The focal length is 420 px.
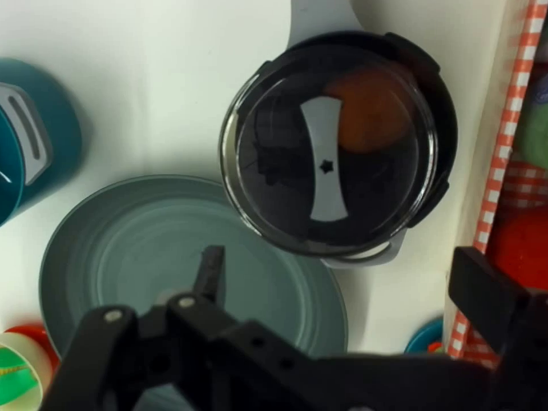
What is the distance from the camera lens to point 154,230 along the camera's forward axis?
1.123 ft

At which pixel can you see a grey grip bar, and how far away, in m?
(325, 165), 0.217 m

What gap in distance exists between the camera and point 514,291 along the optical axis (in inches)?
5.05

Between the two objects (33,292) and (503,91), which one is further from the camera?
(33,292)

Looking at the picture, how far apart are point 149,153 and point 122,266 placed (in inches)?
4.15

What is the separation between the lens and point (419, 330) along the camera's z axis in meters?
0.352

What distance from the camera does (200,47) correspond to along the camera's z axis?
0.956 ft

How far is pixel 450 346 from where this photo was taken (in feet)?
0.787

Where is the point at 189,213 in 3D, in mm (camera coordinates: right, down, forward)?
(-68, 7, 333)

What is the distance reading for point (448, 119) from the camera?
0.214m

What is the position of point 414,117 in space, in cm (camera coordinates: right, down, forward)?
(7.0, -4.4, 21.4)

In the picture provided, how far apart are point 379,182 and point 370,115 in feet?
0.120

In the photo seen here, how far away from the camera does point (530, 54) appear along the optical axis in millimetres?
182

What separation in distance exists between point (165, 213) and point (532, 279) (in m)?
0.253

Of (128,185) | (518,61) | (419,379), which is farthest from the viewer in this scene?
(128,185)

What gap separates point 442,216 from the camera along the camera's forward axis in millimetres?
315

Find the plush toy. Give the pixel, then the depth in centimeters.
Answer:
(371,111), 21.3 centimeters

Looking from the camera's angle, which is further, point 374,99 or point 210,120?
point 210,120

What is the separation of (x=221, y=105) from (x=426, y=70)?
0.487 feet
